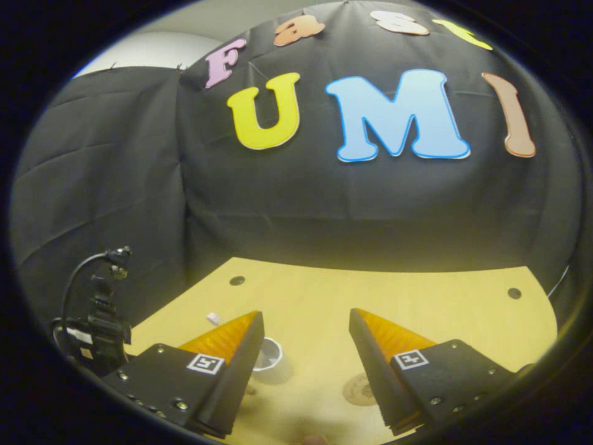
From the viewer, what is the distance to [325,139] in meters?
0.523

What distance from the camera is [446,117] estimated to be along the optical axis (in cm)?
32.1

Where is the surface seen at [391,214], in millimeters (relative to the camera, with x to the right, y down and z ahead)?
(253, -27, 487)

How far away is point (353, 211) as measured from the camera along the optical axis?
54.2cm

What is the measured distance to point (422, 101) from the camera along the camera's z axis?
34.1 cm

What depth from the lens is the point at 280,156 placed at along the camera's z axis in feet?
1.992

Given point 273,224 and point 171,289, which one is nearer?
point 273,224

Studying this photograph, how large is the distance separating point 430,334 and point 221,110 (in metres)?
1.055

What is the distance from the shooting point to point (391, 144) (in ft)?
1.415

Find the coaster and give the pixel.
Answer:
(358, 389)

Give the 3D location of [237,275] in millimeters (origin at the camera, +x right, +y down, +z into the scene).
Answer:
(-198, 200, 620)

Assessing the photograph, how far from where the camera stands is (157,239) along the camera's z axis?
0.767 meters

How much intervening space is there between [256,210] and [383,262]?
0.474 metres

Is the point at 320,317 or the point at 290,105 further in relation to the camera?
the point at 290,105

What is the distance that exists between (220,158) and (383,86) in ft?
2.159

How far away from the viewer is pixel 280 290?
516 millimetres

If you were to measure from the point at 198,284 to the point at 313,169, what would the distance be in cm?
55.6

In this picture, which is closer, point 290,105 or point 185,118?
point 290,105
